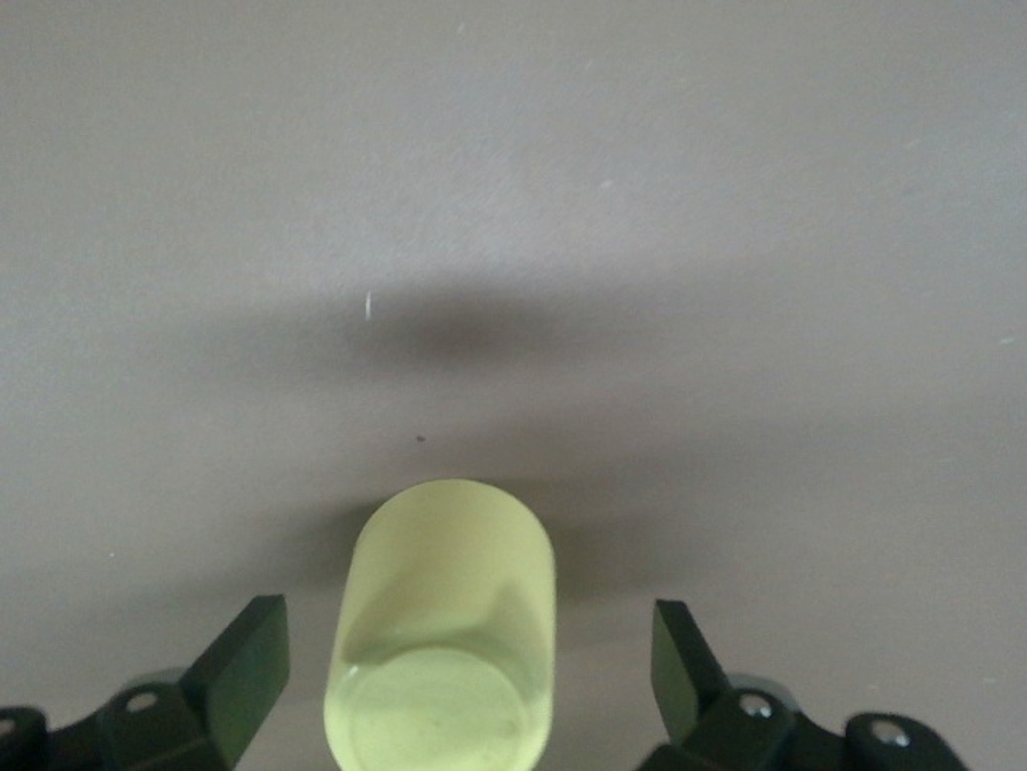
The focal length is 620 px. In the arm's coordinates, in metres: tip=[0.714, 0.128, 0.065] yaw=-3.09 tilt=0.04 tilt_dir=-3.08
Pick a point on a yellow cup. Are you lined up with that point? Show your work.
Yellow cup: at (440, 675)
Spot straight below the gripper: (476, 614)
Error right in the image ≈ -0.008 m
Error up in the image ≈ -0.007 m
Image right, in the arm's axes = (cos(yaw), sin(yaw)) = (cos(-3.09), sin(-3.09)) = (-0.999, -0.052)
Image up, in the arm's axes = (-sin(yaw), cos(yaw)) = (0.052, -0.999)
Move = error right × image right + error up × image up = -0.008 × (-0.999, -0.052) + (-0.007) × (0.052, -0.999) = (0.008, 0.007) m
Goal = tip + move = (0.714, 0.128) + (0.008, 0.007) = (0.722, 0.135) m
Distance to move = √(0.008² + 0.007²) = 0.011 m
Lined up (within 0.02 m)? 0.011 < 0.02, so yes
